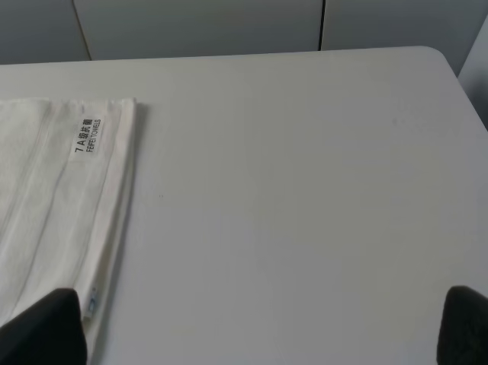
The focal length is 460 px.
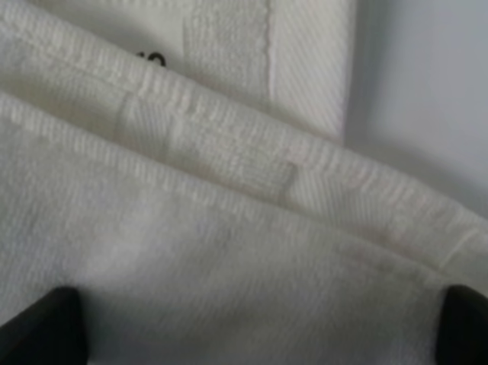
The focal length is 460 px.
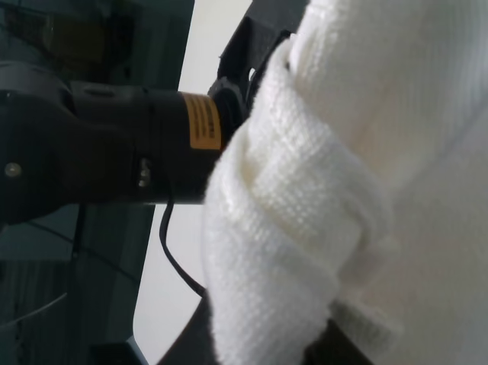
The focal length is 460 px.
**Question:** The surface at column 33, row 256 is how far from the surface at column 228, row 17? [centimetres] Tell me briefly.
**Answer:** About 278.2 cm.

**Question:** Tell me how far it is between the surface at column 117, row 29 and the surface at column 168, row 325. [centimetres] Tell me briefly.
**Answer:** approx 248.7 cm

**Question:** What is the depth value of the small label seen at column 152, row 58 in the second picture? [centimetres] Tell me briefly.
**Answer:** 10.8 cm from the camera.

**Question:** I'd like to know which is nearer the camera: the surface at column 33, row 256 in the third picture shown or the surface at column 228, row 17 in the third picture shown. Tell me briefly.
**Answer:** The surface at column 228, row 17 in the third picture shown.

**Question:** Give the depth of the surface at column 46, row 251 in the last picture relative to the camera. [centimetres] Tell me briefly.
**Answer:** Around 293.9 cm.

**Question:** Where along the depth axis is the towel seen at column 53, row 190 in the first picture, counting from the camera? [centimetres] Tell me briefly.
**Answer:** That's 48.1 cm.

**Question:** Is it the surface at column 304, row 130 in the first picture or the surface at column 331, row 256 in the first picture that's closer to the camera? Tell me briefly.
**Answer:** The surface at column 331, row 256 in the first picture sits closer.

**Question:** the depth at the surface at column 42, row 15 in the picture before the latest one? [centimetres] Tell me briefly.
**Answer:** Around 10.2 cm.

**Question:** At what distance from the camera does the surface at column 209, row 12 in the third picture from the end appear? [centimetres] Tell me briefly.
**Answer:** Roughly 70.6 cm from the viewpoint.

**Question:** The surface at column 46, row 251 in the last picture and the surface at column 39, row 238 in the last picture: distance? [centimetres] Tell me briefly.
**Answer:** 9.9 cm or so.

